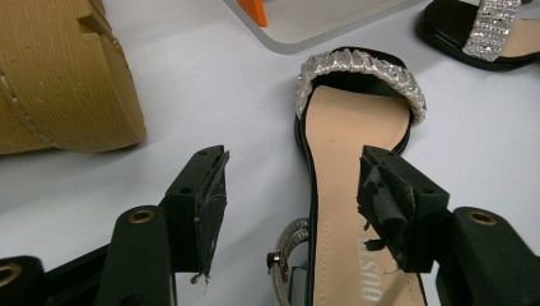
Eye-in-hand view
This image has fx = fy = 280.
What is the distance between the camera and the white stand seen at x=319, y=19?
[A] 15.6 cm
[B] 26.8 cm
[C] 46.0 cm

[B]

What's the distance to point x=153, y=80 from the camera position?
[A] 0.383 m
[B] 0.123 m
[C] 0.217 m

[C]

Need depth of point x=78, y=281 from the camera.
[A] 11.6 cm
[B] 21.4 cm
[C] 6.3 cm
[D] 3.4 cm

[C]

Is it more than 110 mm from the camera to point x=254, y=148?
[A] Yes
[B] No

[A]

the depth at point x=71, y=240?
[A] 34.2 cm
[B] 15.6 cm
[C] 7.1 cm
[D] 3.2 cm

[B]

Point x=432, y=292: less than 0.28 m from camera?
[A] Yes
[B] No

[A]

